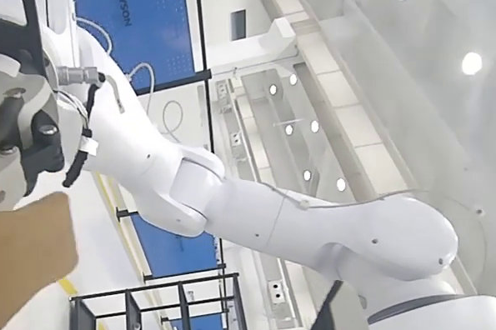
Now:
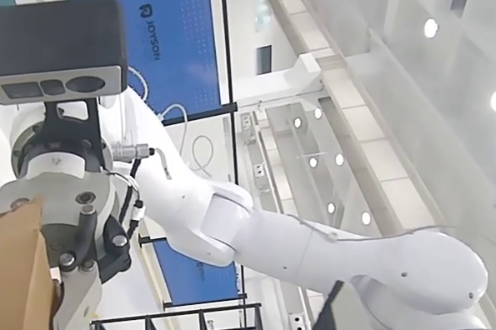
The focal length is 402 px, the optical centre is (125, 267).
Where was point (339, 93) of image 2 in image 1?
[314, 58]
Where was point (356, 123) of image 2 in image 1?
[330, 89]
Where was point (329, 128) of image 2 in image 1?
[304, 95]
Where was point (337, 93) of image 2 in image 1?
[311, 59]
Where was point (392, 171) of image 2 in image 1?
[366, 137]
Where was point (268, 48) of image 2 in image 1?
[242, 13]
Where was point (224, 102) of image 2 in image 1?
[198, 69]
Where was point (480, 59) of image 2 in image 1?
[452, 22]
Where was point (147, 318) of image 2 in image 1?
[127, 292]
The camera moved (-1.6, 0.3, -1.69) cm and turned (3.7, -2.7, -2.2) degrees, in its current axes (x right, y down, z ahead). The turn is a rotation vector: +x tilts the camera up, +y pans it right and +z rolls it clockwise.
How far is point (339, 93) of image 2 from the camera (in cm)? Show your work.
Same point in image 1: (314, 58)
Lens distortion: too large to triangulate
Depth by eye ≈ 519.2 cm
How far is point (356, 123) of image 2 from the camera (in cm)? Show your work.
Same point in image 1: (330, 89)
Lens distortion: too large to triangulate
Depth by eye ≈ 500.9 cm
